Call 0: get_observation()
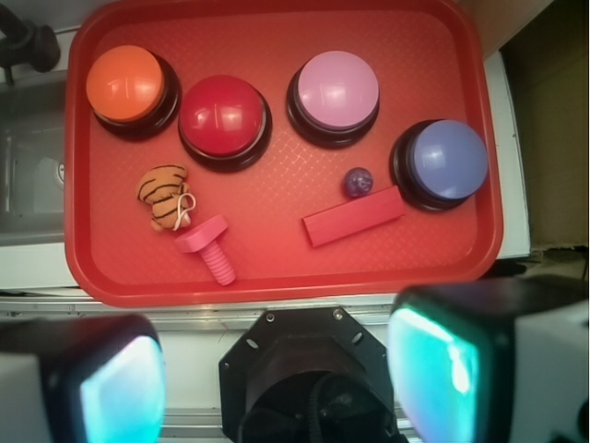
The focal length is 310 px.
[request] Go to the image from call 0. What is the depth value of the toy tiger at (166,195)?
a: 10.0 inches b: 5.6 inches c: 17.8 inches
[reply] a: 10.0 inches
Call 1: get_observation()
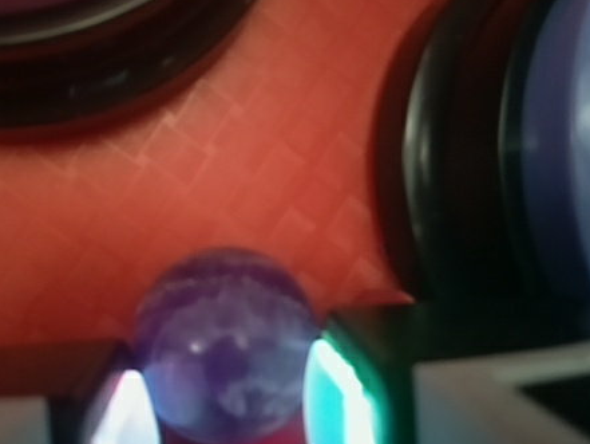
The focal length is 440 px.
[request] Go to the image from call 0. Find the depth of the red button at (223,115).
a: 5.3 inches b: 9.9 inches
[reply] b: 9.9 inches
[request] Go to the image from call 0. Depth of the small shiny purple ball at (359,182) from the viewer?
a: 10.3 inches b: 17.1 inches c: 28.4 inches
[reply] a: 10.3 inches
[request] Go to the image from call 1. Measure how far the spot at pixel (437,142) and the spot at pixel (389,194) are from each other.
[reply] 0.4 inches.
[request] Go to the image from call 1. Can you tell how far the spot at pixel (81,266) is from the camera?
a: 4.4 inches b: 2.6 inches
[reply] b: 2.6 inches
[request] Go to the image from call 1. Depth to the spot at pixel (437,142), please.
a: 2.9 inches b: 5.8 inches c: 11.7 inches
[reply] a: 2.9 inches
